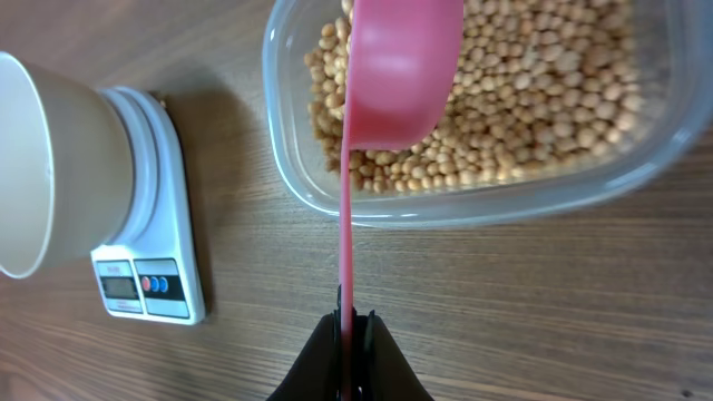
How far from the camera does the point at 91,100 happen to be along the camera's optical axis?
10.51 inches

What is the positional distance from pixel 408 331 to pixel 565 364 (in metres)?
0.084

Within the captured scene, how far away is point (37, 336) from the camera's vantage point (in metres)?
0.519

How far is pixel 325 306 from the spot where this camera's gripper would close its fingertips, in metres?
0.163

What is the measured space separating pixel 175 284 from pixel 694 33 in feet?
1.129

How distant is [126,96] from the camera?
0.305 m

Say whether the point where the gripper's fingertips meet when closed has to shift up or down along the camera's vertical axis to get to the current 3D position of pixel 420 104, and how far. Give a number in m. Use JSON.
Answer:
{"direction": "up", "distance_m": 0.066}

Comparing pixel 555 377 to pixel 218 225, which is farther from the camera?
pixel 218 225

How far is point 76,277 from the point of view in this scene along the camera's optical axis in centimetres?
44.5

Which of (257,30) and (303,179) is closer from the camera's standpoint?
(303,179)

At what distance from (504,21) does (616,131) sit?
0.218ft

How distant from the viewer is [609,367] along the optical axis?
17.0 centimetres

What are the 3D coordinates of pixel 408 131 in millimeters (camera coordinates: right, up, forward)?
(19, 24, 127)

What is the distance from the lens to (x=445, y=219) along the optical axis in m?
0.136

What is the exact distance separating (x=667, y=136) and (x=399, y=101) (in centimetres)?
7.8

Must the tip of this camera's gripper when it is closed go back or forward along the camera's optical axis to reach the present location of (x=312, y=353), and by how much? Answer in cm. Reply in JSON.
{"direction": "back", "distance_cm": 2.5}

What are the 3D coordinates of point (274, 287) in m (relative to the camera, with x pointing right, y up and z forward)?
(-0.060, -0.067, 0.276)

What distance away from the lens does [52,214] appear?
23.2 cm

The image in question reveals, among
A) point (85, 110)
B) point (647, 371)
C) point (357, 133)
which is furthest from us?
point (85, 110)

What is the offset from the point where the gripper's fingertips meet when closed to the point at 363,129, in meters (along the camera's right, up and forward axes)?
(0.004, 0.059, 0.029)

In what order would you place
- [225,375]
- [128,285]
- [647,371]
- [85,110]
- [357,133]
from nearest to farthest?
1. [357,133]
2. [647,371]
3. [85,110]
4. [225,375]
5. [128,285]

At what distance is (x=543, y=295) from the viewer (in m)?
0.183

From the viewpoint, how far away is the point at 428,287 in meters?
0.214

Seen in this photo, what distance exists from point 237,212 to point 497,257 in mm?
197

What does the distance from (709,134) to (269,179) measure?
244 mm

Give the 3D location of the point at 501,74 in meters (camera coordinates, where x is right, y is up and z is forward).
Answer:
(0.068, 0.057, 0.163)

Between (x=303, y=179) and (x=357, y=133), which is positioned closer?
(x=357, y=133)
